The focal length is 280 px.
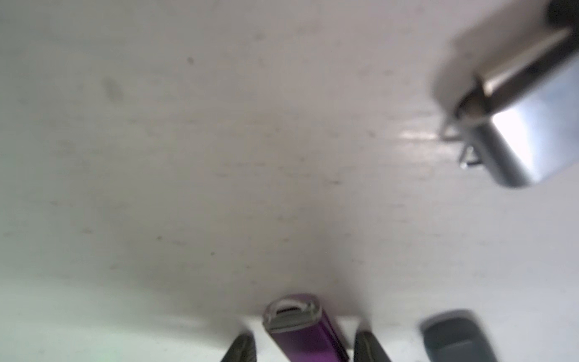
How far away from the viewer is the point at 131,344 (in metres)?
0.10

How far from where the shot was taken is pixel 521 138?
0.137 ft

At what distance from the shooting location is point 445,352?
83 millimetres

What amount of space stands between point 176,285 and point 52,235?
31 millimetres

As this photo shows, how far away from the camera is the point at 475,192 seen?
5.8 cm

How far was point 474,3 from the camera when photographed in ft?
0.13

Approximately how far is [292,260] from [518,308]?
0.231ft

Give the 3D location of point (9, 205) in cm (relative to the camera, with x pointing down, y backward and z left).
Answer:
(0.5, -6.7, 6.2)

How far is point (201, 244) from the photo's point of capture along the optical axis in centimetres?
7.1

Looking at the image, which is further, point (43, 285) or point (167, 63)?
point (43, 285)

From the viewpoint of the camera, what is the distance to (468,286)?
7.5 cm

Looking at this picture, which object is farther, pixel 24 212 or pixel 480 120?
pixel 24 212

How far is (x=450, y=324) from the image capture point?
0.08 m

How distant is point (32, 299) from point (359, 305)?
0.314 feet

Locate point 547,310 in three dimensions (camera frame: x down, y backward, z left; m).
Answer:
(0.037, -0.079, -0.078)

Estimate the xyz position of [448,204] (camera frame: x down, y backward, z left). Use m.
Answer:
(0.005, -0.060, -0.036)

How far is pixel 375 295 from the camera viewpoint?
79mm

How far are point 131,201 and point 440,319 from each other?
91 mm

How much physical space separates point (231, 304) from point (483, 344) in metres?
0.08

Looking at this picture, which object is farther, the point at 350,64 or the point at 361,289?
the point at 361,289
